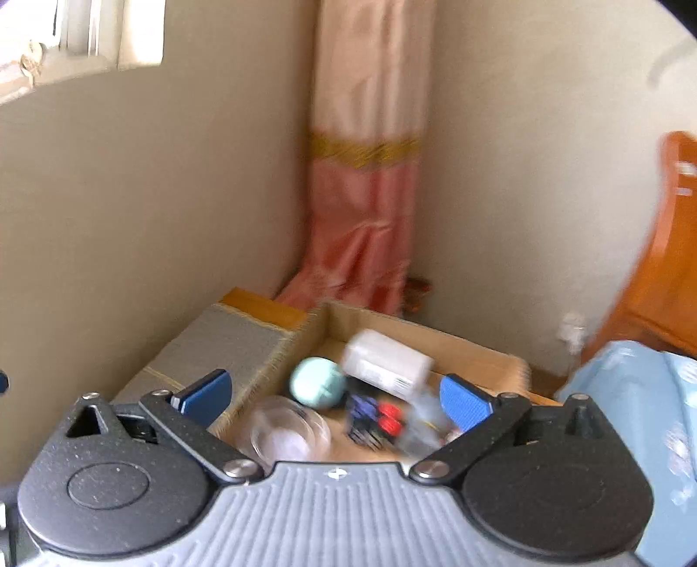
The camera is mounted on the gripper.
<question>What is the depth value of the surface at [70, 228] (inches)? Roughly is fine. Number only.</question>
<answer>10</answer>
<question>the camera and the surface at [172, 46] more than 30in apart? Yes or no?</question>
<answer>No</answer>
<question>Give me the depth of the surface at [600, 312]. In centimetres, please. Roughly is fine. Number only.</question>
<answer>83</answer>
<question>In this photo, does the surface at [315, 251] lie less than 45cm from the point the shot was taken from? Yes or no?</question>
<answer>No</answer>
